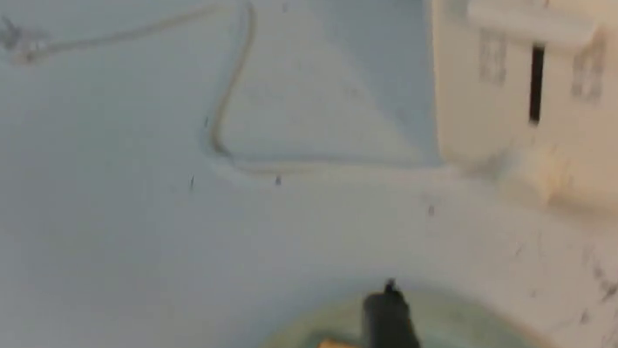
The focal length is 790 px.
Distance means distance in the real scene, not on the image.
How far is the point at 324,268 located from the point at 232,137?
0.136 meters

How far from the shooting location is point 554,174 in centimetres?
43.0

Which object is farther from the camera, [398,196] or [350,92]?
[350,92]

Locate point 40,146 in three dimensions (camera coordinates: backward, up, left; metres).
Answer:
(-0.593, 0.021, 0.206)

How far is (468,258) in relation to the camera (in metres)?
0.458

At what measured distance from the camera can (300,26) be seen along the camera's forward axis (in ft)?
2.035

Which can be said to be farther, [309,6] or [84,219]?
[309,6]

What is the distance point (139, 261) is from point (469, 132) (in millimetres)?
217

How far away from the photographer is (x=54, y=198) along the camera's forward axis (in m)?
0.552

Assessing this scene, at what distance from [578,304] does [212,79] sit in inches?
12.00

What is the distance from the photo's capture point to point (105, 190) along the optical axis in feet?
1.793

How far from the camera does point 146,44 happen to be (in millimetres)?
651

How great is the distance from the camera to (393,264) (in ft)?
1.494

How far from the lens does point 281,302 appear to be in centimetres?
45.4

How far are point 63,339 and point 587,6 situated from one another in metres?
0.338

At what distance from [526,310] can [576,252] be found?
0.154 ft

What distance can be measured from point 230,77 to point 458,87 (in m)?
0.228

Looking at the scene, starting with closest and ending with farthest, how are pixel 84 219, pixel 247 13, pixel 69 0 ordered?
pixel 84 219 → pixel 247 13 → pixel 69 0

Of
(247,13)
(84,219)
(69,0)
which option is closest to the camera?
(84,219)

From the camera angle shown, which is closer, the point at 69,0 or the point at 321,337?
the point at 321,337

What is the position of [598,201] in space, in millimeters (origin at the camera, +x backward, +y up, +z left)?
(-439, -14, -153)

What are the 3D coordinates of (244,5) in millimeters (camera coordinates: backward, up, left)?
(-657, 141, 54)

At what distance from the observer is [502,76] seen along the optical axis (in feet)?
1.299
